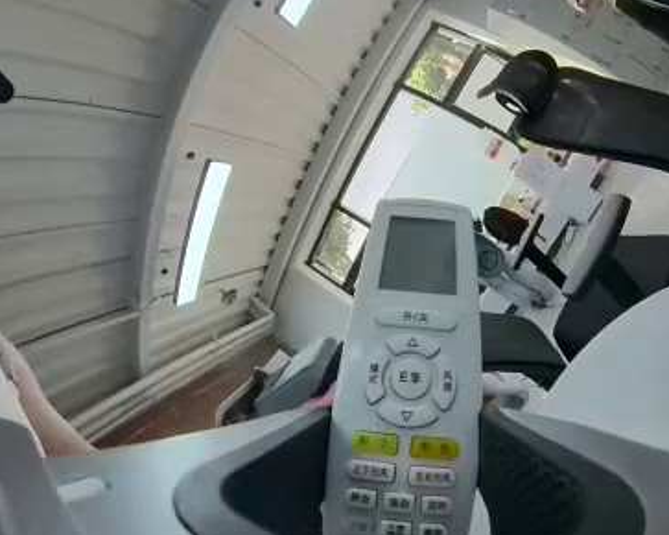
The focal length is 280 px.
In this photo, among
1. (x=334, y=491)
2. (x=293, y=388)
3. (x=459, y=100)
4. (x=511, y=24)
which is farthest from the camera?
(x=459, y=100)

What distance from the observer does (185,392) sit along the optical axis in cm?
276.1

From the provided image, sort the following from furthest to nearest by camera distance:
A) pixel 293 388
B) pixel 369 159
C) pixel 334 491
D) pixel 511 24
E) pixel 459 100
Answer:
pixel 369 159
pixel 459 100
pixel 511 24
pixel 293 388
pixel 334 491

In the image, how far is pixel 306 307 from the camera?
12.148 ft

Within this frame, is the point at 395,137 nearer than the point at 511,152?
No

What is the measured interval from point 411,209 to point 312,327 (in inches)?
145.53

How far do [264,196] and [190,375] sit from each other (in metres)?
2.037

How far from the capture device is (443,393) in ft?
0.273

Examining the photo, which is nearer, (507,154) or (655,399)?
(655,399)

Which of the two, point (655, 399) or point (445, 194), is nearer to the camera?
point (655, 399)

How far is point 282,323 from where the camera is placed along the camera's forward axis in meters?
3.920

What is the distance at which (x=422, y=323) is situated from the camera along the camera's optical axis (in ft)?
0.314

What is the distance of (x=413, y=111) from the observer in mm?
2916

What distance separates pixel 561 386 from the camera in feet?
1.117

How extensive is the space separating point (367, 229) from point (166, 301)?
2311 millimetres

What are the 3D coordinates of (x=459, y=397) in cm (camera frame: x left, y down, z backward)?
(-4.0, 4.4, -8.2)

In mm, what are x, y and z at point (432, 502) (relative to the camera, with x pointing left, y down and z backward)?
(-26, 73, -67)

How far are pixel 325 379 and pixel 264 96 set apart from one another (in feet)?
8.543

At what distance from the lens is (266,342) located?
3840 mm

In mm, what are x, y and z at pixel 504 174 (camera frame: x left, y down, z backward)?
(-1789, -1045, -2564)

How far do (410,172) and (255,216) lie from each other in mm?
1804

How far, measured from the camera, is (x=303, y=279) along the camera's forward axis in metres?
3.663

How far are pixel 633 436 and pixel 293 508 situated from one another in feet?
1.155
